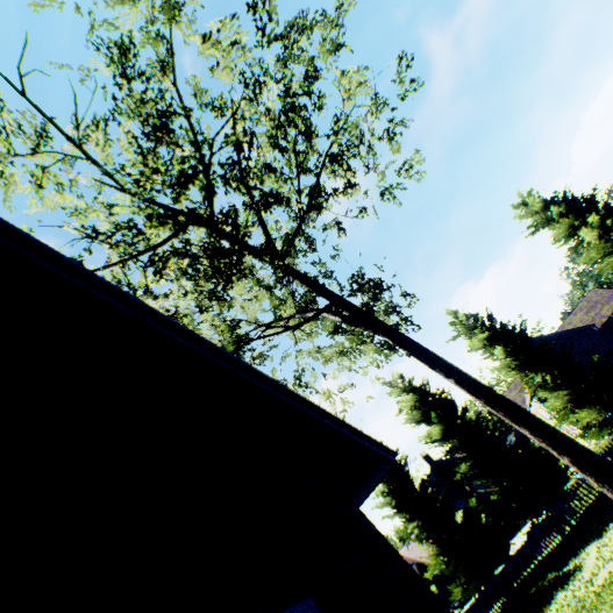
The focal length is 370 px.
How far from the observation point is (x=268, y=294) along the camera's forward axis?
59.1 ft

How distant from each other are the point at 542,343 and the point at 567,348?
2499cm

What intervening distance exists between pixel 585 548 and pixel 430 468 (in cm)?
3527

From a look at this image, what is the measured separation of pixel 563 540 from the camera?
17.1m

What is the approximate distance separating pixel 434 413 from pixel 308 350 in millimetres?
8713

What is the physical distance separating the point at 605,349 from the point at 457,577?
34.6 meters

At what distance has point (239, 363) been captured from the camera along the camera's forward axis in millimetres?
3655

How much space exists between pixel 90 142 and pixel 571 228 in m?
27.8

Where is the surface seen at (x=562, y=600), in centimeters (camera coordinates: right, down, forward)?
(848, 978, 1197)

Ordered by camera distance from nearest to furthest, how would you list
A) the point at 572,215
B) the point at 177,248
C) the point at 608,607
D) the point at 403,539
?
the point at 608,607, the point at 177,248, the point at 403,539, the point at 572,215

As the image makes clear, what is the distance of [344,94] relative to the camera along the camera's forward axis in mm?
16171

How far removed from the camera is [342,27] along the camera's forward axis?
15.1 metres

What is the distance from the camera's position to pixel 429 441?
22590mm

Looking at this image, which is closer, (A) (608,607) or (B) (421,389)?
(A) (608,607)

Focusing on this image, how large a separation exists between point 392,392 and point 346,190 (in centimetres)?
1460

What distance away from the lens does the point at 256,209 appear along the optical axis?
13.6 meters

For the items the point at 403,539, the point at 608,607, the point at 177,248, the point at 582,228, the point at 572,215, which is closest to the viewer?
the point at 608,607

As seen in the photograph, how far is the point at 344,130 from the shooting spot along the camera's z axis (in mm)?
13407

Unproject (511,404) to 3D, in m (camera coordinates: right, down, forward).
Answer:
(5.90, 2.85, 10.75)

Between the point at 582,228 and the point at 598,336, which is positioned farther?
the point at 598,336

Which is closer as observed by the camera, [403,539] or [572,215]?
[403,539]

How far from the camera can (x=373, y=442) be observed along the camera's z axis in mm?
5050

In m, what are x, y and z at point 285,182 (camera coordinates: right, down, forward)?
(-0.91, -5.27, 16.28)
